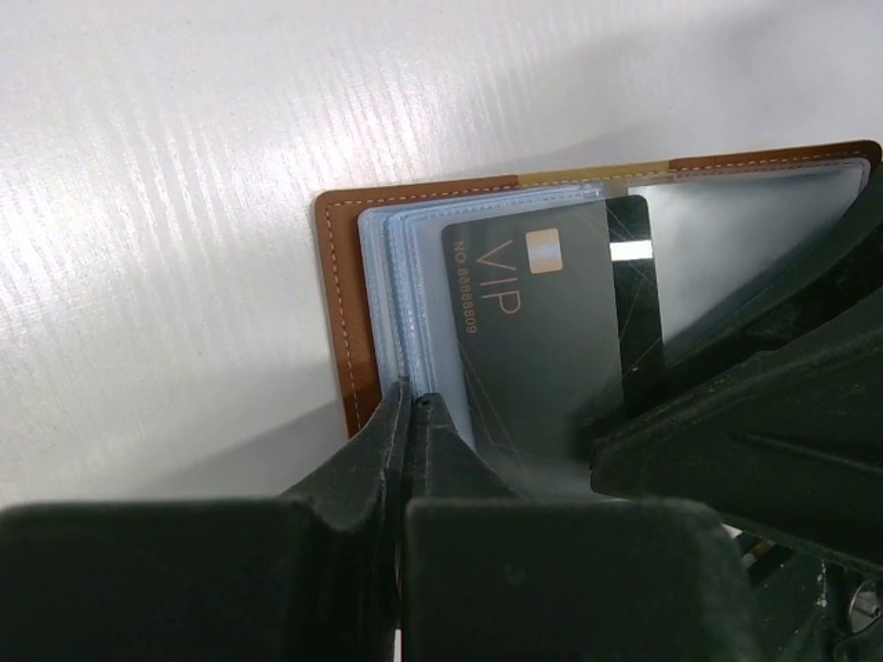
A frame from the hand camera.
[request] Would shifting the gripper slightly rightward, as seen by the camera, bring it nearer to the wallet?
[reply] Yes
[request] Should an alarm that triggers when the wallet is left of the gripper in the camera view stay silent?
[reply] Yes
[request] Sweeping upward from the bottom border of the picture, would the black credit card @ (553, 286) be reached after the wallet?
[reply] No
